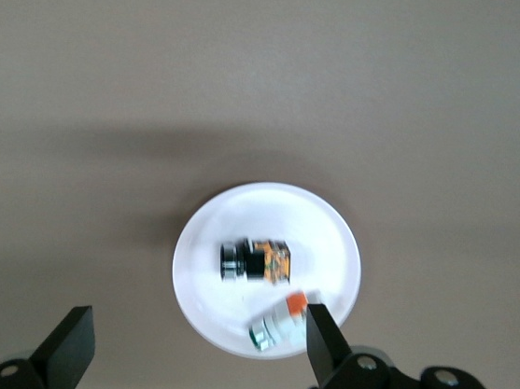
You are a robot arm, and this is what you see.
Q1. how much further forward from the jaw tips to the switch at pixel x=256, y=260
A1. ~0.173 m

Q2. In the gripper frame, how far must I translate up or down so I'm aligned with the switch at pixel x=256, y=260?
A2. Down: 0.037 m

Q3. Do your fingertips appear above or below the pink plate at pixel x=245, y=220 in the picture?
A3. Below

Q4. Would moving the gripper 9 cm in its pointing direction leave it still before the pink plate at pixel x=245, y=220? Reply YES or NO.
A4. YES

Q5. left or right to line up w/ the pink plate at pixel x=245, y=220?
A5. Right

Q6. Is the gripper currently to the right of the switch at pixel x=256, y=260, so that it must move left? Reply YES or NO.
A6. NO

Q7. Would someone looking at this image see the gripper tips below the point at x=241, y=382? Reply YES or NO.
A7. NO

